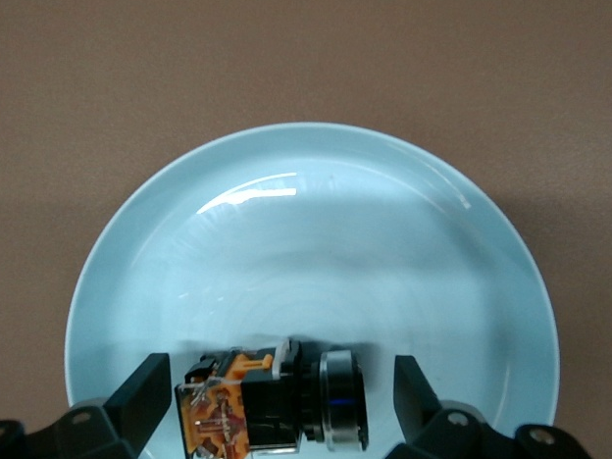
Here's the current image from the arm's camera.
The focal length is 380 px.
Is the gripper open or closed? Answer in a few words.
The gripper is open.
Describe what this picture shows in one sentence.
A black and orange electrical part with a silver ring sits on a light blue plate on a brown surface, with dark gripper fingers reaching in at the bottom corners.
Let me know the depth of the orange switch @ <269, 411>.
13.1 centimeters
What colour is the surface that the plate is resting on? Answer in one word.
Brown
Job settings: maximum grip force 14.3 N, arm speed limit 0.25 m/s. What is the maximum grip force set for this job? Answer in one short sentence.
The maximum grip force is 14.3 N.
